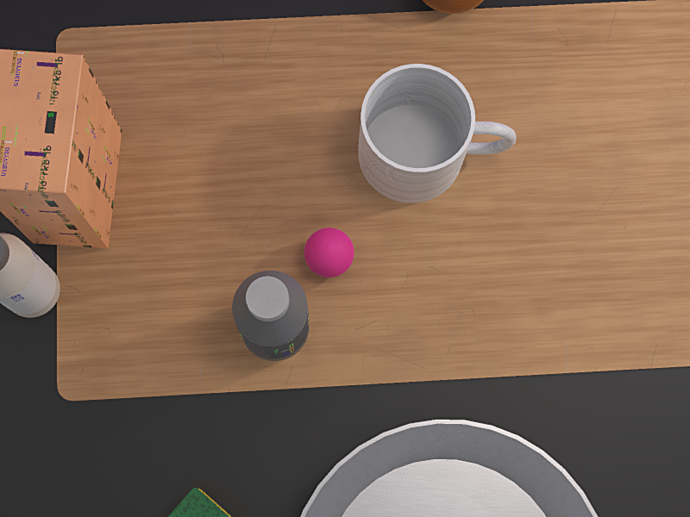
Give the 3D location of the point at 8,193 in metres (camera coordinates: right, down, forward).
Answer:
(-0.231, -0.045, 0.809)

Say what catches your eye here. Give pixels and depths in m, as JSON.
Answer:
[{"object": "ball", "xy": [329, 252], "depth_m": 0.916}, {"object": "mug", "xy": [420, 133], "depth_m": 0.976}]

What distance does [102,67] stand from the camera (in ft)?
3.247

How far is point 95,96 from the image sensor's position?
869mm

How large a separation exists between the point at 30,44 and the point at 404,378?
1.383 ft

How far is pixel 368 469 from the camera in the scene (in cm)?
89.9

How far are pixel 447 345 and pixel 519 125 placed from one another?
0.646 ft

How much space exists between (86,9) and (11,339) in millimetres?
288

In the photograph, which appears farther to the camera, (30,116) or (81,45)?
(81,45)

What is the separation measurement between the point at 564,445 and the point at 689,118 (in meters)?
0.295

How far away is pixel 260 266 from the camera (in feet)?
3.126

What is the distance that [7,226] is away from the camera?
95.9cm

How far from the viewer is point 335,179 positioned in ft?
3.183

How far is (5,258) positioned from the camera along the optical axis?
81.7 cm

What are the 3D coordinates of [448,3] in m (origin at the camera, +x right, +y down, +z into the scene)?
(0.084, -0.208, 0.961)

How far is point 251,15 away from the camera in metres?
1.004

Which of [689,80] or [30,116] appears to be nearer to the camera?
[30,116]

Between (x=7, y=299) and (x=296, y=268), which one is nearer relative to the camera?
(x=7, y=299)
